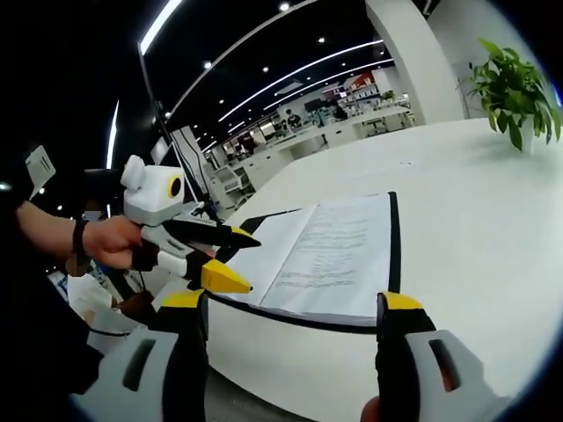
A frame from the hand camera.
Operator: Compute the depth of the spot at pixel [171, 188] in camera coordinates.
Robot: 0.182 m
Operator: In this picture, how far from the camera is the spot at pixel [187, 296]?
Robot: 0.125 m
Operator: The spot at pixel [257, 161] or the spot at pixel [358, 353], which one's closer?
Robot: The spot at pixel [358, 353]
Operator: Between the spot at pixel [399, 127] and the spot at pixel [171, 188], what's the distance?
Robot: 5.176 m
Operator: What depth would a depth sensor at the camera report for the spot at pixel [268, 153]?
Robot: 2.828 m
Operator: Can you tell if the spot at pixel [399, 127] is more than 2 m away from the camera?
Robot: Yes
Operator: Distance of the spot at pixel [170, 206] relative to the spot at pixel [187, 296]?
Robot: 0.118 m
